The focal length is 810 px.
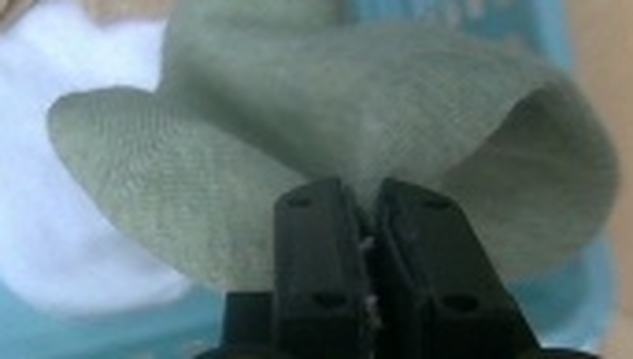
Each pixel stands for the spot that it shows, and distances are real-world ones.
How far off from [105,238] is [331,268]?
0.147 m

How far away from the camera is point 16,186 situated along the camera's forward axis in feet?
0.702

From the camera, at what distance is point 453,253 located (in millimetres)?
89

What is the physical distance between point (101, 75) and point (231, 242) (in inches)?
4.79

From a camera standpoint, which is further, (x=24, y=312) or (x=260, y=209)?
(x=24, y=312)

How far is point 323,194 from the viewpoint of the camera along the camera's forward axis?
0.110m

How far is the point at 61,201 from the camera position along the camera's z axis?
8.57 inches

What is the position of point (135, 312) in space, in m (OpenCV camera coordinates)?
(-0.056, 0.041, 0.243)

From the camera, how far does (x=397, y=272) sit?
89mm

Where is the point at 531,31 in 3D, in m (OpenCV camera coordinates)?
(0.047, -0.033, 0.182)

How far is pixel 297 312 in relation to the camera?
7.7cm

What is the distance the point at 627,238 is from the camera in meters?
0.274

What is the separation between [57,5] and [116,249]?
6.9cm

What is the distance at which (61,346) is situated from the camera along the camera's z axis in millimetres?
241

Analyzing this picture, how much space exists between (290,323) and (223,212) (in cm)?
4.6
